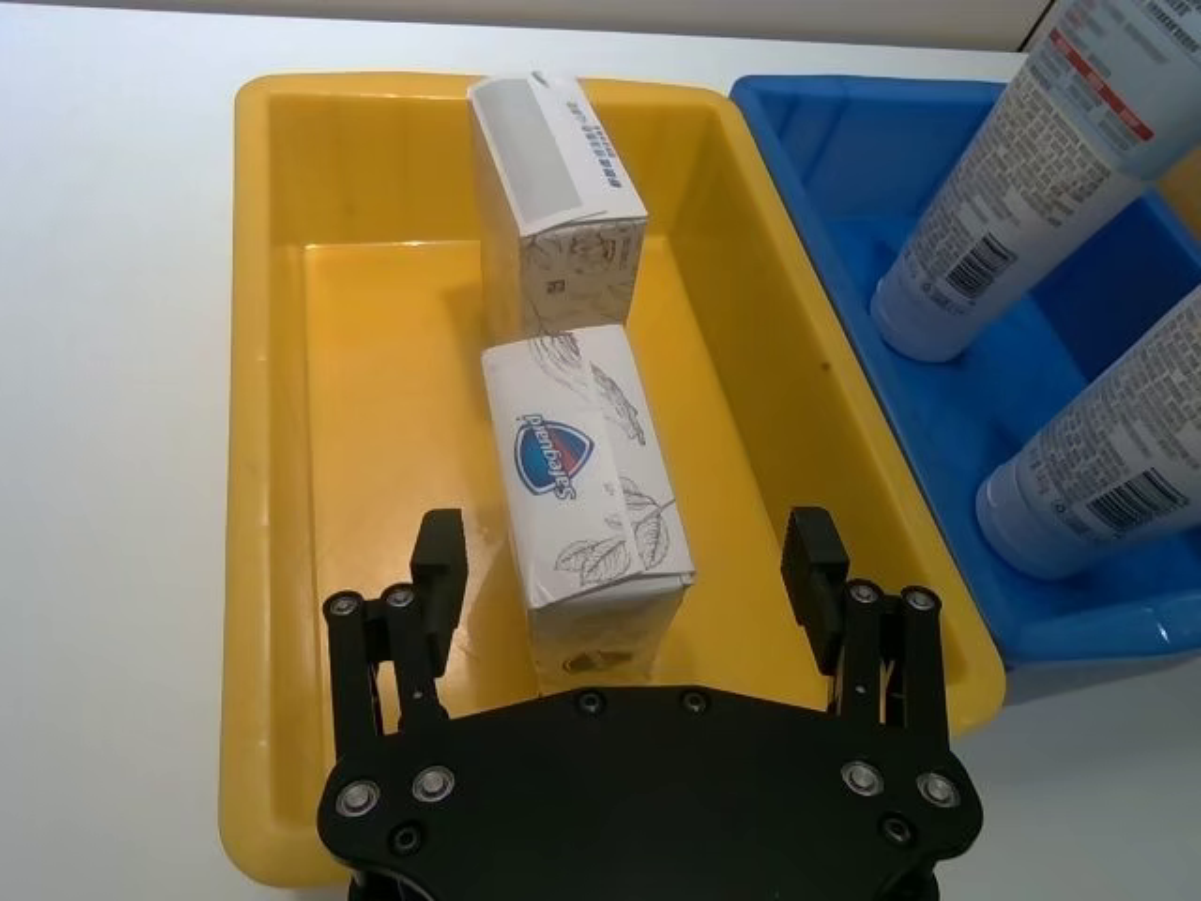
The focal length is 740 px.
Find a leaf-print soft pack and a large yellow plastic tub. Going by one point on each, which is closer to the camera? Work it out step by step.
Leaf-print soft pack: at (603, 554), depth: about 14.7 cm
Large yellow plastic tub: at (361, 430), depth: about 27.4 cm
Compare the depths: 14.7 < 27.4
Closer to the camera: leaf-print soft pack
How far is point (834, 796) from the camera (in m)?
0.108
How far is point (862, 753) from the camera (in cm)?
11.5
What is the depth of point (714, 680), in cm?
24.9
